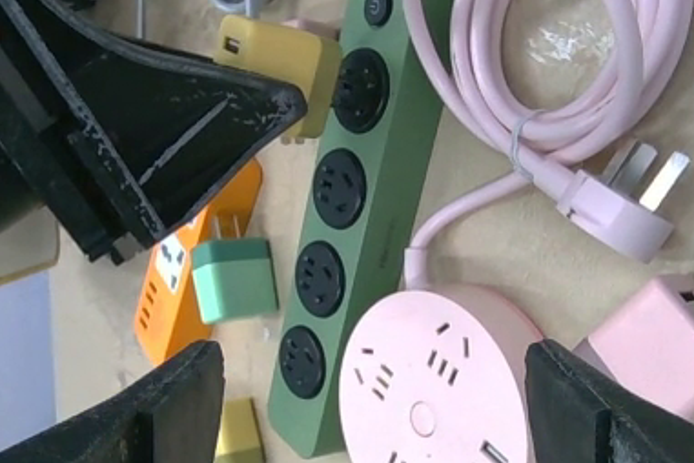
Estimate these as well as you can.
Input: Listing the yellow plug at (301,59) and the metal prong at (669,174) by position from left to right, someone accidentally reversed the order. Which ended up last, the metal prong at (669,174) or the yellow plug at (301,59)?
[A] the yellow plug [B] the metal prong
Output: A
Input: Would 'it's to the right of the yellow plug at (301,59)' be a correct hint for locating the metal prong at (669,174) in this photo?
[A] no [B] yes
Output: B
